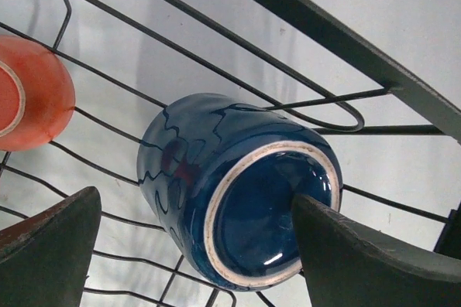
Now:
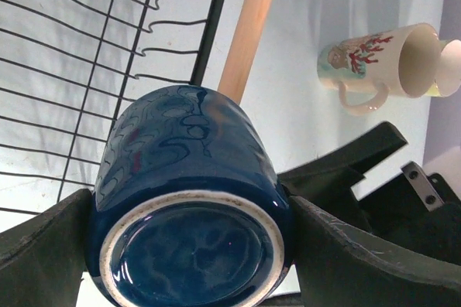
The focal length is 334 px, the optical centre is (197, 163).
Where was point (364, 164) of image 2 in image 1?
moved
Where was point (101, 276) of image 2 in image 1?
moved
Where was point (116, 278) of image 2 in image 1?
moved
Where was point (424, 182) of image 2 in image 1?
moved
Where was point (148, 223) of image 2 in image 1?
moved
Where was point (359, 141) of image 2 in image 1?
moved
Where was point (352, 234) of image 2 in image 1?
on the gripper
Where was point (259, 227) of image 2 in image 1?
moved
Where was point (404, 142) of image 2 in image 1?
moved
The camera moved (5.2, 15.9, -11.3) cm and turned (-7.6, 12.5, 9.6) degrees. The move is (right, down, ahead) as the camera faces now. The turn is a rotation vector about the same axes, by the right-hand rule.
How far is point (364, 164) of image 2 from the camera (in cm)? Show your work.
Match in image 1: it moved, so can't triangulate
Depth by eye ≈ 22.3 cm
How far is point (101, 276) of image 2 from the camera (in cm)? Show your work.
Match in image 1: it moved, so can't triangulate
Depth by eye ≈ 12.1 cm
